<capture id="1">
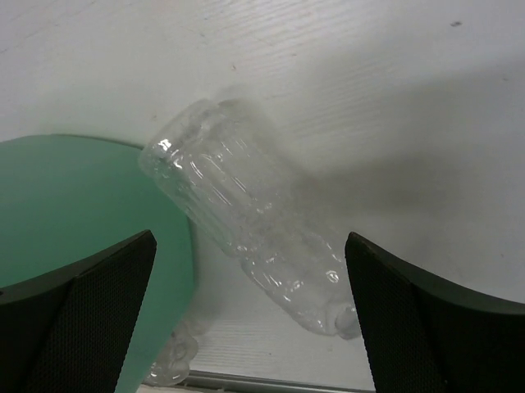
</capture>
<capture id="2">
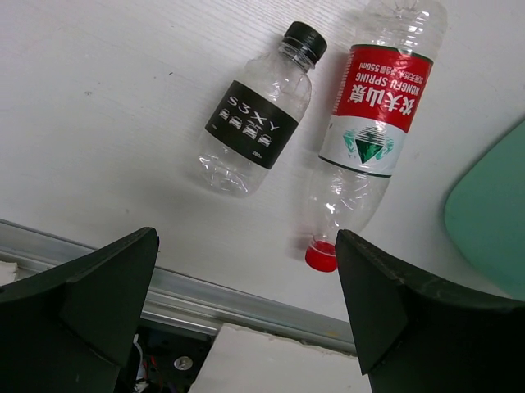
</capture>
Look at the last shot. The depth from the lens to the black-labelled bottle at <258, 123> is 22.5 cm.
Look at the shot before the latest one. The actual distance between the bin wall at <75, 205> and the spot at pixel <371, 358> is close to 17.1 cm.
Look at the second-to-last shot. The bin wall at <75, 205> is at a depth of 18.3 cm.
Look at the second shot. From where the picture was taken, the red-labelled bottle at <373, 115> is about 23.5 cm away.
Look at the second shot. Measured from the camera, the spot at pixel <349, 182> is 25.5 cm away.
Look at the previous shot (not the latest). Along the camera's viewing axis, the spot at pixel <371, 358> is 11.2 cm out.
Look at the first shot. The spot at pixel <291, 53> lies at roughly 19.4 cm from the camera.
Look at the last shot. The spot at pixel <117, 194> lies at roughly 28.7 cm from the camera.
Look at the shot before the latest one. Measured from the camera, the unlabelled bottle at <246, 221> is 26.3 cm away.
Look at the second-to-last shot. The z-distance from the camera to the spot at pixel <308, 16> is 18.2 cm.
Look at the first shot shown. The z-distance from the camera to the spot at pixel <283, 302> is 29.3 cm.
